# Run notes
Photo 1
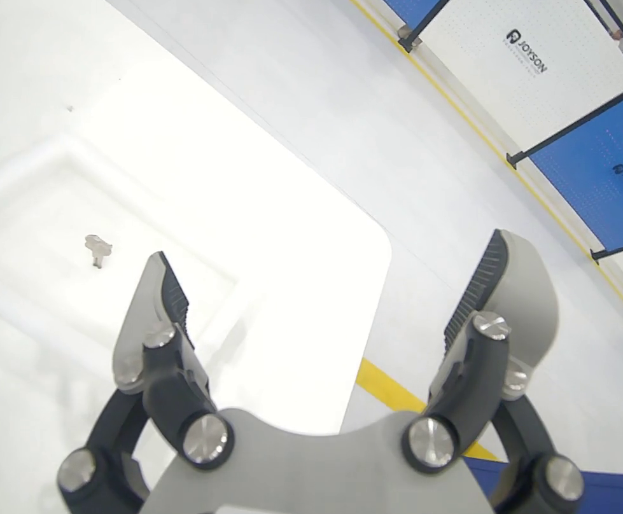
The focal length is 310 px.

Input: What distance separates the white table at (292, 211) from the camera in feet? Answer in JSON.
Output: {"value_ft": 1.5}
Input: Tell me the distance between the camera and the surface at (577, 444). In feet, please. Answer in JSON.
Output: {"value_ft": 6.1}
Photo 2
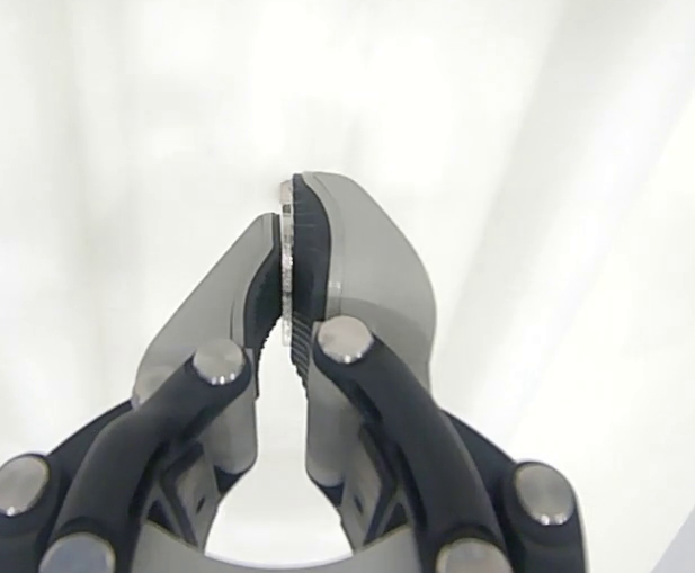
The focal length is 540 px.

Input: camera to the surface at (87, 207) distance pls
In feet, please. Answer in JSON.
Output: {"value_ft": 0.6}
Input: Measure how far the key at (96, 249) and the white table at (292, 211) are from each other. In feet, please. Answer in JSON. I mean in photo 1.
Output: {"value_ft": 0.9}
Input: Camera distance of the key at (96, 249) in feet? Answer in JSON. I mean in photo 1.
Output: {"value_ft": 0.9}
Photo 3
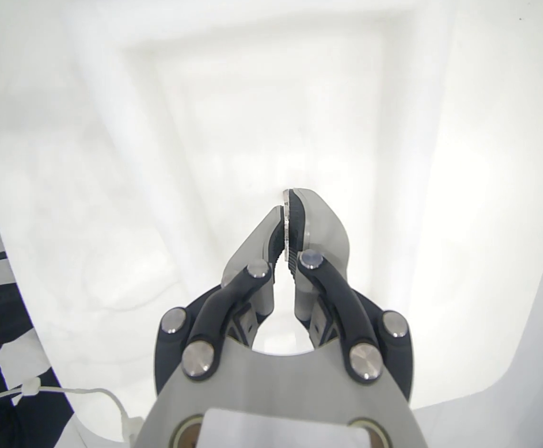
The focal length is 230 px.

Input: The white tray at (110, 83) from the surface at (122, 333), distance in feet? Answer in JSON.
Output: {"value_ft": 0.8}
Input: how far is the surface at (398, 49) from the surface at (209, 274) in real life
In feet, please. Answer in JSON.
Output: {"value_ft": 0.9}
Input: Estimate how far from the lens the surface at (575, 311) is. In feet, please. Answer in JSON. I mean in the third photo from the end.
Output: {"value_ft": 7.9}
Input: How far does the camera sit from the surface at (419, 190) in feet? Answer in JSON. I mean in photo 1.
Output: {"value_ft": 6.1}
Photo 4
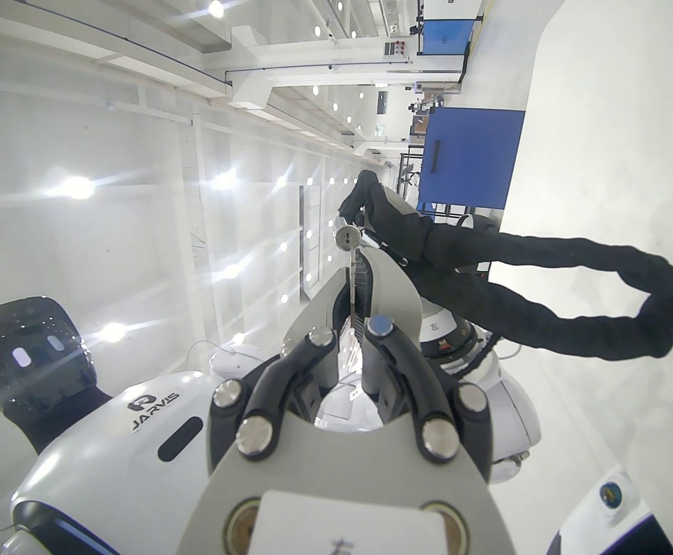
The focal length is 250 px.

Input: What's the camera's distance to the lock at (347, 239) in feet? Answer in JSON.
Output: {"value_ft": 0.4}
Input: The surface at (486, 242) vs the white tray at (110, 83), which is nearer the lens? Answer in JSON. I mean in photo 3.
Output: {"value": "white tray at (110, 83)"}
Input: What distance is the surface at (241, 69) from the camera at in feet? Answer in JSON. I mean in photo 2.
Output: {"value_ft": 0.5}
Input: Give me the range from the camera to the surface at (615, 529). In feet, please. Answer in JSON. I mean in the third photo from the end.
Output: {"value_ft": 1.2}
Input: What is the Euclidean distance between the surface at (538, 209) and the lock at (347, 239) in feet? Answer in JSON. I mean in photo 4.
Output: {"value_ft": 1.5}
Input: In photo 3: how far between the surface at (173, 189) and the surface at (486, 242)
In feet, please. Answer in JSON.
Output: {"value_ft": 1.1}
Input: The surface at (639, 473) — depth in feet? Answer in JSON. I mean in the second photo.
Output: {"value_ft": 1.1}
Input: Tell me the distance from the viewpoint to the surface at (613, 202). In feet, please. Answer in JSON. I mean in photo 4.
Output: {"value_ft": 0.9}
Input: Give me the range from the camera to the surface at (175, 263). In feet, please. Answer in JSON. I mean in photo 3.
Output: {"value_ft": 0.7}
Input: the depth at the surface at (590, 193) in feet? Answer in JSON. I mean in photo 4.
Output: {"value_ft": 1.0}
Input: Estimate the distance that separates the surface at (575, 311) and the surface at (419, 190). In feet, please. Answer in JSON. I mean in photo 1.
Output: {"value_ft": 5.8}
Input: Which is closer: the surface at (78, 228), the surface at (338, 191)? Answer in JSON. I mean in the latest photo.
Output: {"value": "surface at (78, 228)"}
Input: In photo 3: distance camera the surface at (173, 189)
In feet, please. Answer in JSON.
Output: {"value_ft": 0.7}
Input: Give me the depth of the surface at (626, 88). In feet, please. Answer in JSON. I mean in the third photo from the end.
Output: {"value_ft": 0.7}
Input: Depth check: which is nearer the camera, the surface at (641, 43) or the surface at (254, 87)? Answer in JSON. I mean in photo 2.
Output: {"value": "surface at (254, 87)"}
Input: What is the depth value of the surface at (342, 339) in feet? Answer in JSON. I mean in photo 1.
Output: {"value_ft": 1.4}
